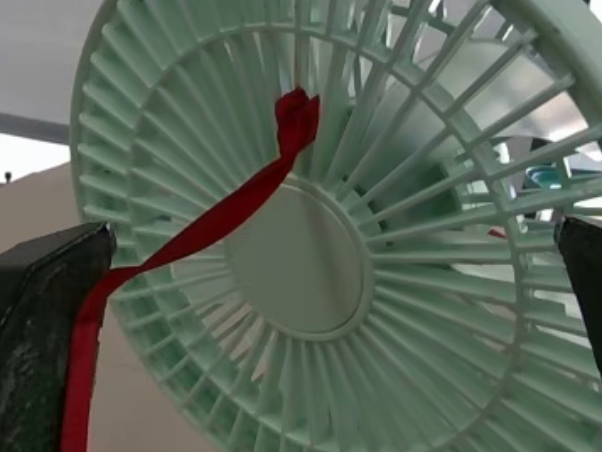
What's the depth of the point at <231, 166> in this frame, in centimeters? 16.4 centimeters.
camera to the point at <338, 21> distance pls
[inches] 5.2 inches.
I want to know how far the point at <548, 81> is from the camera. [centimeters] 11.7 centimeters.
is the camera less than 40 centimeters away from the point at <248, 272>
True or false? True.
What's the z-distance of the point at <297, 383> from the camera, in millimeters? 177 millimeters.
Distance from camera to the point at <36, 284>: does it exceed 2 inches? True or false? True.
